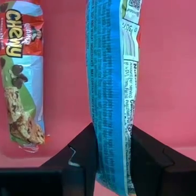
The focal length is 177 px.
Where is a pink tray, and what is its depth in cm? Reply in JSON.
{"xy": [191, 70], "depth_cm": 16.1}
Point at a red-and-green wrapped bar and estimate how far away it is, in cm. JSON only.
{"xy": [21, 76], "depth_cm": 12.8}
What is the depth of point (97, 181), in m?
0.09
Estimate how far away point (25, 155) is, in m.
0.17
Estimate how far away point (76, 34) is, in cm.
14.6
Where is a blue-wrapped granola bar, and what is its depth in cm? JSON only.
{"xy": [111, 93], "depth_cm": 8.1}
